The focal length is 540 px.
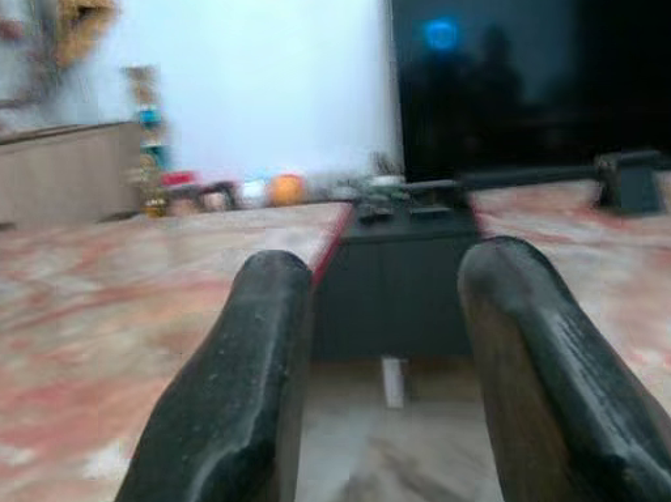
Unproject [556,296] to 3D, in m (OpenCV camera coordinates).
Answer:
(0.033, 0.007, 0.078)

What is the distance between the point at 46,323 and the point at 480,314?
60.1 cm

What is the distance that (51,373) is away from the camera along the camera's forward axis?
0.470 m

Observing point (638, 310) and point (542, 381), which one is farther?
point (638, 310)

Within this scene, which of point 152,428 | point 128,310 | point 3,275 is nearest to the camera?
point 152,428

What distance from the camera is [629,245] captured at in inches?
22.72

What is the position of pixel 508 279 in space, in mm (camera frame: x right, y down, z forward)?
(29, 5, 86)

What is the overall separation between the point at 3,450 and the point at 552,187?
81.0cm

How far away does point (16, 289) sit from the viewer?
0.717 metres

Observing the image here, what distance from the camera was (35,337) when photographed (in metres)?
0.551

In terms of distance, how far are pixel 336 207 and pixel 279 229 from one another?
136 millimetres

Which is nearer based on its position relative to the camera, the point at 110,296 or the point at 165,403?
the point at 165,403

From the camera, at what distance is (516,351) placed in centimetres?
7.3

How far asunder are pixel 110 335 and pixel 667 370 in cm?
48.5

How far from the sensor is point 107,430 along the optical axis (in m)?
0.374

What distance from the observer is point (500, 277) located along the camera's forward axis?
0.290 feet

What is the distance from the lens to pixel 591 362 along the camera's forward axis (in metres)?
0.064

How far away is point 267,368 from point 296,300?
0.021 metres

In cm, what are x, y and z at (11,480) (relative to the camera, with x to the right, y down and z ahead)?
(-20.3, 14.4, 33.8)

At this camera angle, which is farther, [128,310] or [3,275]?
[3,275]

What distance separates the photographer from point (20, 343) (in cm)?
54.2

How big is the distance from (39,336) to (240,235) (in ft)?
1.126

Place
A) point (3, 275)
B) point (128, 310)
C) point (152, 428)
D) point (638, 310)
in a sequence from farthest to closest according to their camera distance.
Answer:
point (3, 275), point (128, 310), point (638, 310), point (152, 428)
